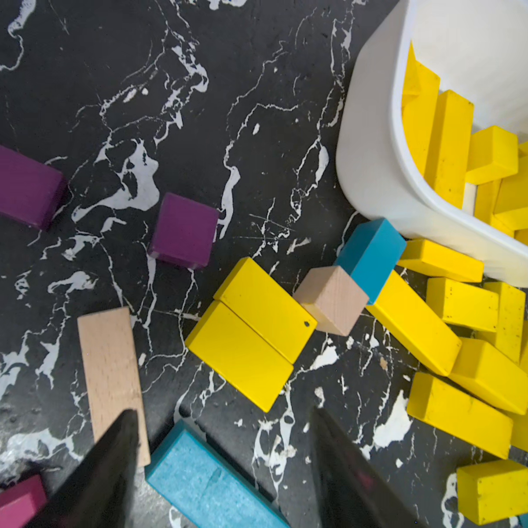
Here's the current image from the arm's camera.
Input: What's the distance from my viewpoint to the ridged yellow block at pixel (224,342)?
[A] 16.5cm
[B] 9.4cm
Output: A
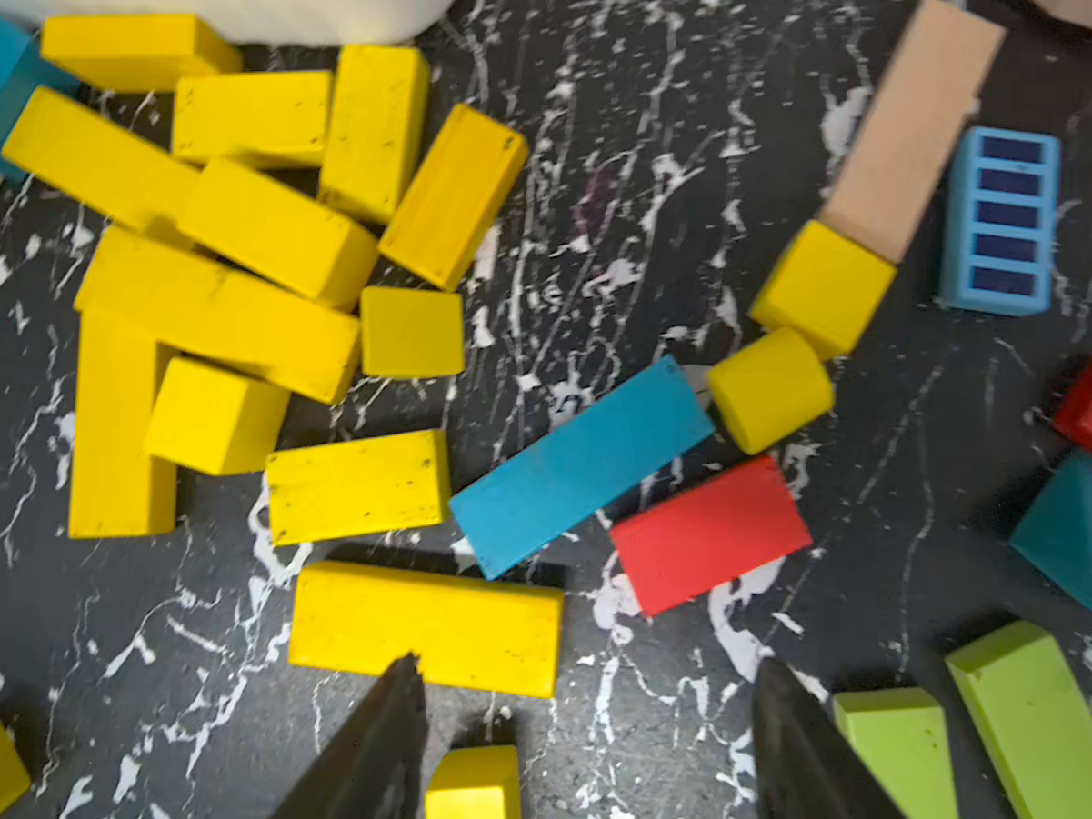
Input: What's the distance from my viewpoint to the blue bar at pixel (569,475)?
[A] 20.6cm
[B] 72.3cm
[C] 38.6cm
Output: A
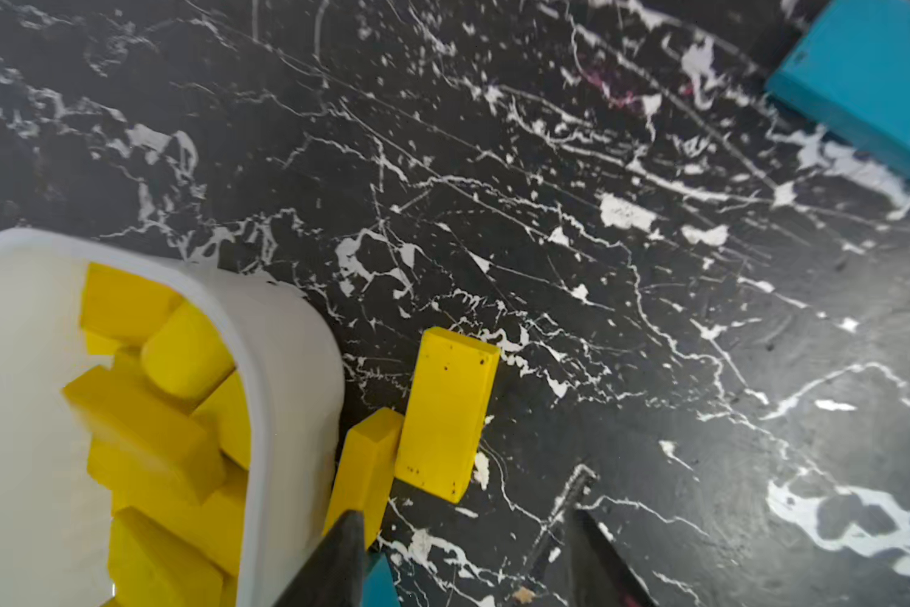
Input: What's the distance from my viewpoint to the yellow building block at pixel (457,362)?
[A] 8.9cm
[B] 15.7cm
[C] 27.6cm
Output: B
